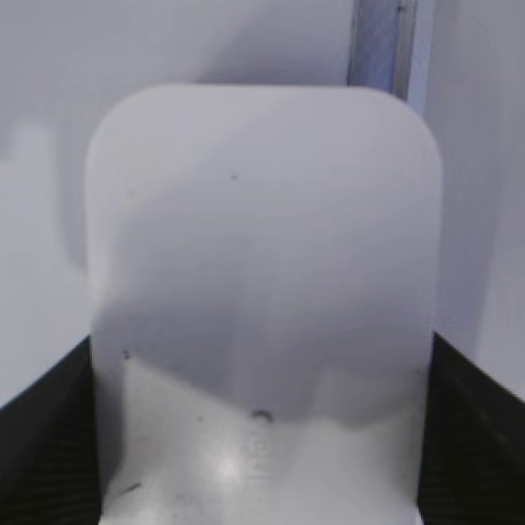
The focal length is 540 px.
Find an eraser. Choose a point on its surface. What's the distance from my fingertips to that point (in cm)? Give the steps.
Where the fingertips would meet: at (258, 355), depth ≈ 12.1 cm
Eraser: at (261, 240), depth ≈ 9.7 cm
Ahead = object depth − fingertip depth = 9.7 − 12.1 = -2.4 cm
Right of the fingertips ≈ 0.1 cm
Down from the fingertips ≈ -2.6 cm
Distance = √(ahead² + right² + down²) = √((-2.4)² + 0.1² + (-2.6)²) = 3.5 cm
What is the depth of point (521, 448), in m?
0.072
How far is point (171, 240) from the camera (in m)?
0.096
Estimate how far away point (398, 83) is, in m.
0.128
